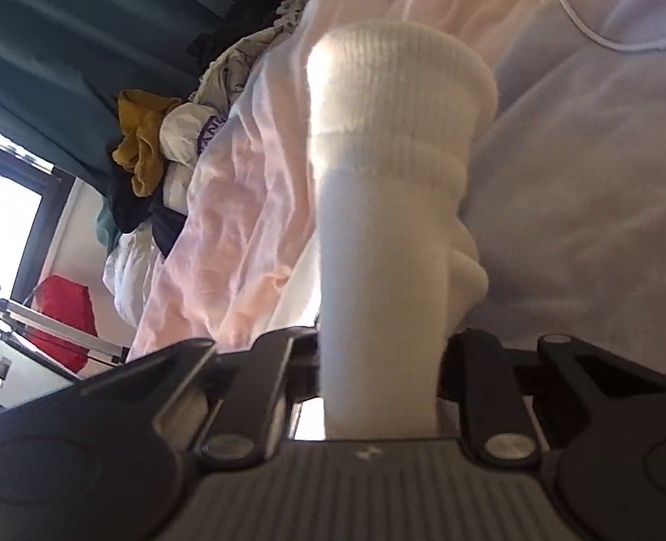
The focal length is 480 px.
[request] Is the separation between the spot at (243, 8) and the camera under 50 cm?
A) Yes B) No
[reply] B)
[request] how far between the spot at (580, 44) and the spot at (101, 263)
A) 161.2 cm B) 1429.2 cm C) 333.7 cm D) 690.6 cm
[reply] A)
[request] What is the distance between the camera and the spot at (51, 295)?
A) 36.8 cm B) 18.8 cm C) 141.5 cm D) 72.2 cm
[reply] C)
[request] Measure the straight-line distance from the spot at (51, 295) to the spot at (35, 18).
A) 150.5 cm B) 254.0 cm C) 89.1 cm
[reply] C)
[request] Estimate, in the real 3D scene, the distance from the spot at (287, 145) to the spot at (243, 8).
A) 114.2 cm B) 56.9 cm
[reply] A)
